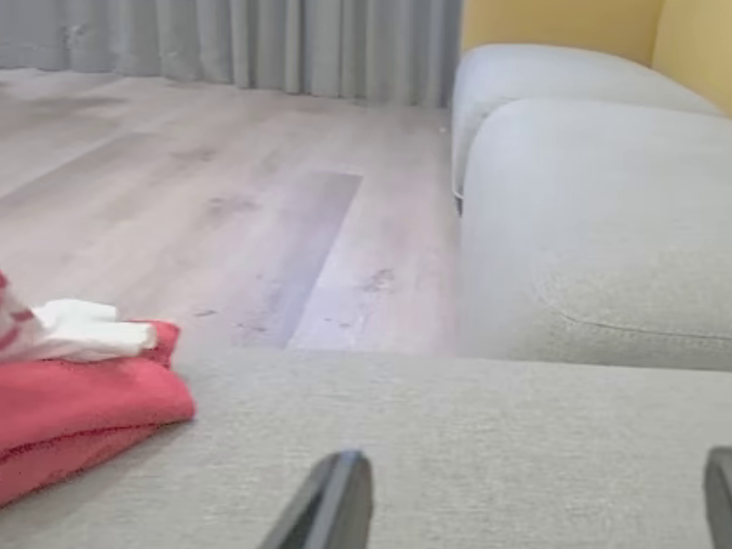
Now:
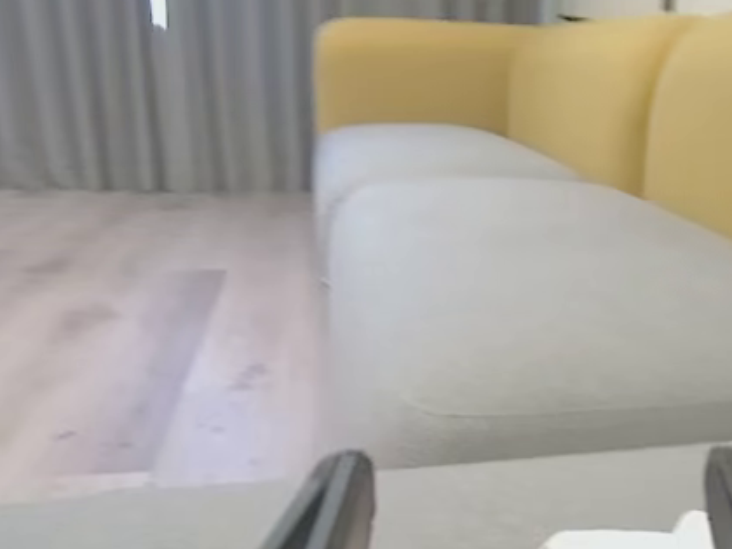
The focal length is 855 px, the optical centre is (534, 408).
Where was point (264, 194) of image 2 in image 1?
[401, 107]
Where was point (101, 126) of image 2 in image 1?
[253, 23]
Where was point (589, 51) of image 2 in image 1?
out of view
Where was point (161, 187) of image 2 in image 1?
[303, 90]
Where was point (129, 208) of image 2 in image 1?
[273, 107]
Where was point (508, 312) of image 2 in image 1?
[655, 234]
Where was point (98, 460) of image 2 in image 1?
[232, 341]
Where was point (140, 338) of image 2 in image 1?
[276, 232]
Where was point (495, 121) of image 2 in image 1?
[642, 51]
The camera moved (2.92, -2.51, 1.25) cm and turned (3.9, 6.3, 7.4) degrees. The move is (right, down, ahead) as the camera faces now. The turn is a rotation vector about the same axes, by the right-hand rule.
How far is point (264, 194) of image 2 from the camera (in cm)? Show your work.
In image 1: (401, 107)
Lens distortion: small
Without the rotation = (401, 107) rotated by (-3.9, -6.3, -7.4) degrees = (272, 190)
Shift in x = 272 - 264 = 8 px, too small to triangulate
Depth ≈ 349.1 cm
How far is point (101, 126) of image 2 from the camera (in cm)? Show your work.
In image 1: (253, 23)
Lens distortion: small
Without the rotation = (253, 23) rotated by (-3.9, -6.3, -7.4) degrees = (109, 121)
Shift in x = 109 - 101 = 8 px, too small to triangulate
Depth ≈ 332.5 cm
